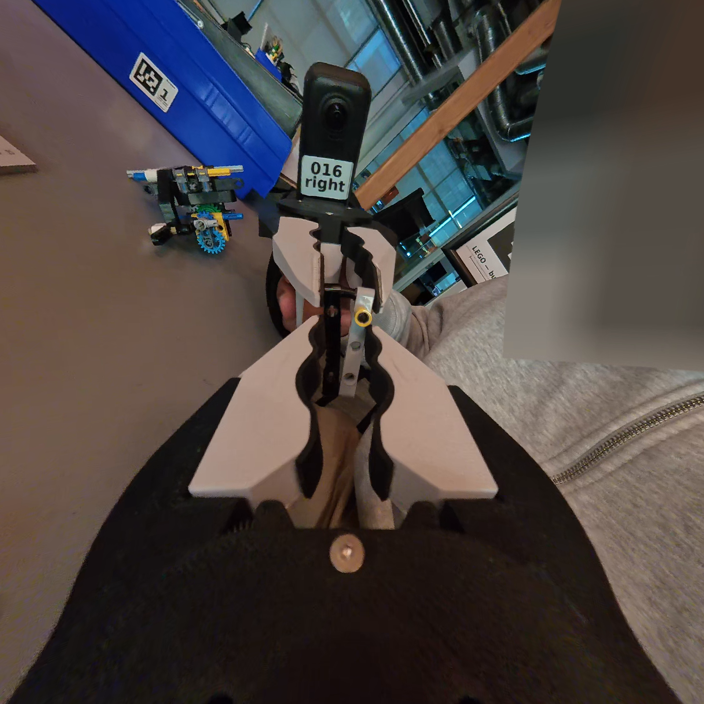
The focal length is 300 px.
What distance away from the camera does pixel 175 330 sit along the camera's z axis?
177mm

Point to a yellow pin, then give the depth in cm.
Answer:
(362, 317), 13.1 cm

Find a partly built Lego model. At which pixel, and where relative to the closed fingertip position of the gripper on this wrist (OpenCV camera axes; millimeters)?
(194, 205), offset (-131, -107, 93)

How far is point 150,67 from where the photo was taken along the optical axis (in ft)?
1.033

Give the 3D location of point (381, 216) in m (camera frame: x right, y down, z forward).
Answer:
(0.164, -0.741, 1.620)

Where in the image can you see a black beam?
(330, 350)

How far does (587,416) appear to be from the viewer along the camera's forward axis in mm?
200

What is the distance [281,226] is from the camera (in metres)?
0.175

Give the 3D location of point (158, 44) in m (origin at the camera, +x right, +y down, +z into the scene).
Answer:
(-0.199, -0.315, 0.303)

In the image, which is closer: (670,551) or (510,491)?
(510,491)

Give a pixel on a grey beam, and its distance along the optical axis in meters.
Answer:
(352, 354), 0.137 meters

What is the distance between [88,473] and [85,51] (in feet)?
1.465

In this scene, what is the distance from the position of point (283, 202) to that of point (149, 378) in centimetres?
15.2

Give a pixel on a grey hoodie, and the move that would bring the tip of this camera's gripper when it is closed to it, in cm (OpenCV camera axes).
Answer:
(571, 457), offset (14.2, 8.3, 3.9)

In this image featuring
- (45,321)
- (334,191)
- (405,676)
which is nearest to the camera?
(405,676)

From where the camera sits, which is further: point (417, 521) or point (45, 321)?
point (45, 321)

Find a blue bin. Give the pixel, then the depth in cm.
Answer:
(190, 95), 33.0 cm

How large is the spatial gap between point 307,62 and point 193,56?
6.327m

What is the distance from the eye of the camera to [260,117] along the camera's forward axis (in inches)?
13.53

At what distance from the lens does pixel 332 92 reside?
0.630ft

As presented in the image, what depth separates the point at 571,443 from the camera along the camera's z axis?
19.6cm

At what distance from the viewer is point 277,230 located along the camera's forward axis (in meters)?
0.168
